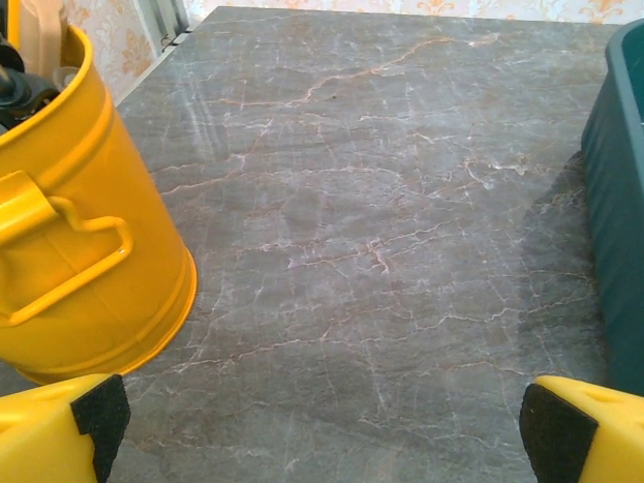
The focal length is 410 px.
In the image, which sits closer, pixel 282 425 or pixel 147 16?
pixel 282 425

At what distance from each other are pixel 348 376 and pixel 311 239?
0.078 m

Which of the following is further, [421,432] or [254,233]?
[254,233]

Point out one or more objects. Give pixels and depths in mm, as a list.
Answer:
- teal tray wall (619, 223): 161 mm

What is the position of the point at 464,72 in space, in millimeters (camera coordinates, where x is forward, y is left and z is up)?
(321, -113, 133)

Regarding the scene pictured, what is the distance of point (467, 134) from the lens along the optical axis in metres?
0.270

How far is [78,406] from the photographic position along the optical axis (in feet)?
0.248

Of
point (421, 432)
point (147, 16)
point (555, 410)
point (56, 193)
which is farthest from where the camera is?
point (147, 16)

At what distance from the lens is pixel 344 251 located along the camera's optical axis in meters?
0.213

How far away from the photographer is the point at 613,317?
159 mm

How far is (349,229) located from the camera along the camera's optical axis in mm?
223

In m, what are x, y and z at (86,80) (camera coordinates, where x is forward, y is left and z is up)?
(0.116, 0.068, 0.046)

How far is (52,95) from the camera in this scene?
0.111m

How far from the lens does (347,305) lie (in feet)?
0.631

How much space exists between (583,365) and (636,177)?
78 mm

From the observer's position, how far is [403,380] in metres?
0.168

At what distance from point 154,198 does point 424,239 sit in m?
0.133

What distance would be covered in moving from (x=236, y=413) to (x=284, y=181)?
0.454 feet
